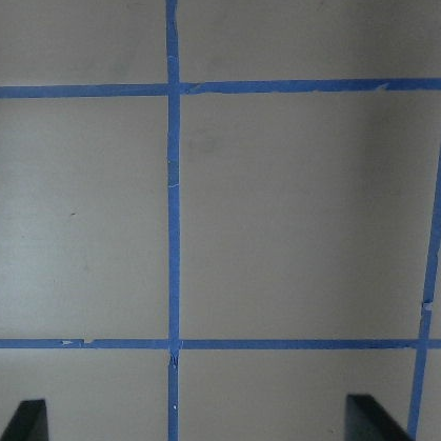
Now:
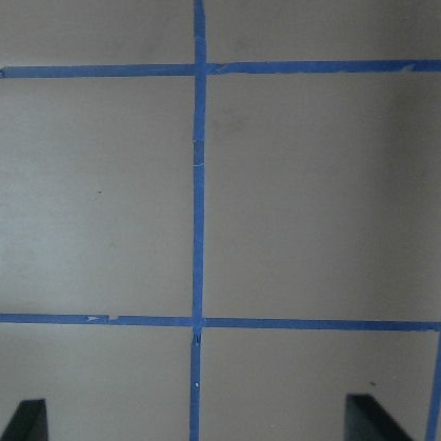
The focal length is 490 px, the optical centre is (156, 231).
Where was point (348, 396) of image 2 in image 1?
on the gripper
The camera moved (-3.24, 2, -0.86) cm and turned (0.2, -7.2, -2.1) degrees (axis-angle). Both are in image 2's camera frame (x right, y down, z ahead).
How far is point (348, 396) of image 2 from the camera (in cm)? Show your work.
Match in image 1: it moves with the camera, so can't triangulate
Depth by eye ~ 48.3 cm
